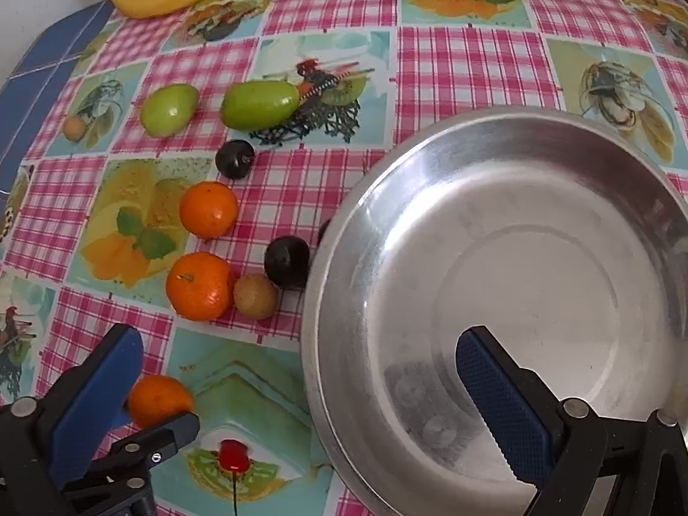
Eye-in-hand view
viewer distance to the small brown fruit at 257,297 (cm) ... 19.5
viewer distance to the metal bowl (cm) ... 18.7
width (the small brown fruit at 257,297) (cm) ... 2.4
